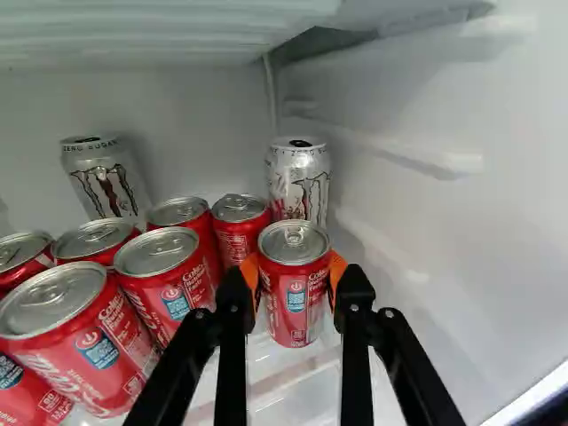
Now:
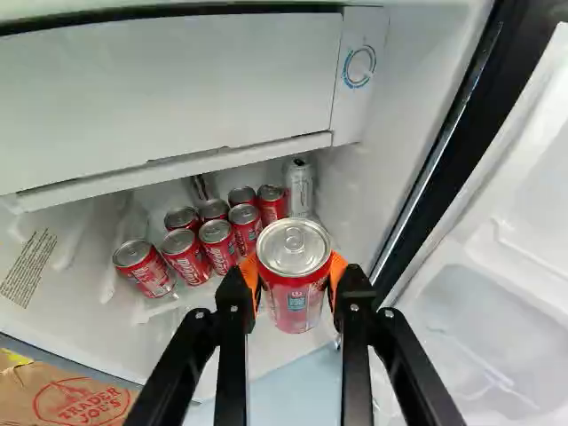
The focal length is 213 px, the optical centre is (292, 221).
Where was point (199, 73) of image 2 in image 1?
out of view
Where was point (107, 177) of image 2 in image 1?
out of view
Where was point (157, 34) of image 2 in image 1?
out of view
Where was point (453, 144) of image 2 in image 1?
out of view
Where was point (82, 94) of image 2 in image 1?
out of view
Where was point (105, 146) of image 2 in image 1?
out of view
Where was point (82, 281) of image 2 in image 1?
out of view
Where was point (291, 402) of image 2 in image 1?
out of view
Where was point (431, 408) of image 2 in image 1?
on the gripper
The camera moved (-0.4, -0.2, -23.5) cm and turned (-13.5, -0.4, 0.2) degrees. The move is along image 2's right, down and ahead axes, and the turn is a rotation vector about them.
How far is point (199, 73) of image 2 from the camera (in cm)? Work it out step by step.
Same point in image 1: out of view, so can't triangulate
Estimated depth ≈ 17.4 cm
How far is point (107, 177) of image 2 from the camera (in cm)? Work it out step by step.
Same point in image 1: out of view, so can't triangulate
Estimated depth ≈ 20.2 cm
